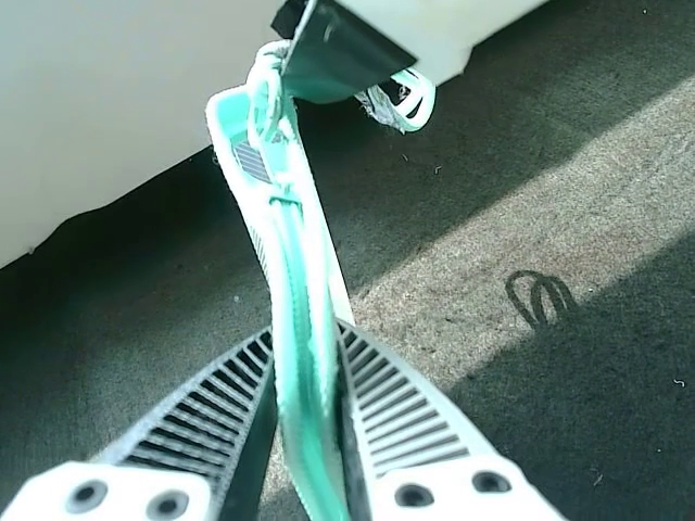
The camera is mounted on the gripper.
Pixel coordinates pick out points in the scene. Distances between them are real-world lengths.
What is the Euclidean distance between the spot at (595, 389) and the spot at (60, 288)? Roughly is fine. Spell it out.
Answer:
four hundred twelve millimetres
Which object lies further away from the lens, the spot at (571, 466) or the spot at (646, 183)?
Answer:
the spot at (646, 183)
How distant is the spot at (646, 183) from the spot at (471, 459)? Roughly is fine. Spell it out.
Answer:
three hundred twenty-two millimetres
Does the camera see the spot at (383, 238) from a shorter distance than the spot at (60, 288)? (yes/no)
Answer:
yes
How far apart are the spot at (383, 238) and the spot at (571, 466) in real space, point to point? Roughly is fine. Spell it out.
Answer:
one hundred eighty-six millimetres
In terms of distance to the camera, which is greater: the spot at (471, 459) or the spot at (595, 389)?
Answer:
the spot at (595, 389)
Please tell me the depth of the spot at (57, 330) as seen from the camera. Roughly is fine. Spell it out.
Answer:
three hundred ninety-four millimetres
